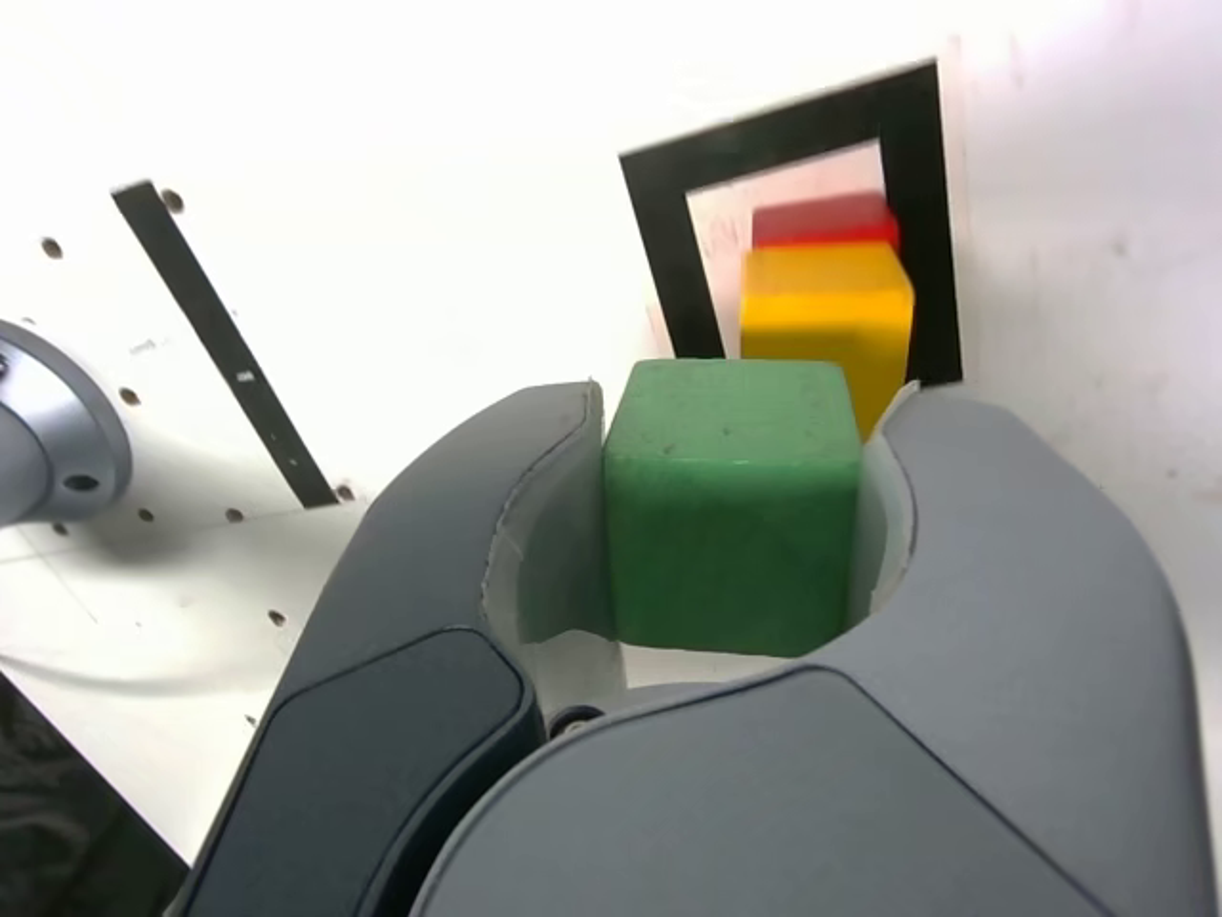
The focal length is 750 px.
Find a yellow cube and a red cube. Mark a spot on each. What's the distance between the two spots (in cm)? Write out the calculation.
Yellow cube: at (827, 335), depth ≈ 17.7 cm
Red cube: at (823, 220), depth ≈ 22.4 cm
Offset across the image ≈ 4.4 cm
Depth offset = 22.4 - 17.7 = 4.7 cm
Total distance = sqrt(offset across the image^2 + depth offset^2) = sqrt(4.4^2 + 4.7^2) = 6.4 cm
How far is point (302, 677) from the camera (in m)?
0.073
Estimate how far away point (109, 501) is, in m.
0.352
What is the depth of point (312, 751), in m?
0.066
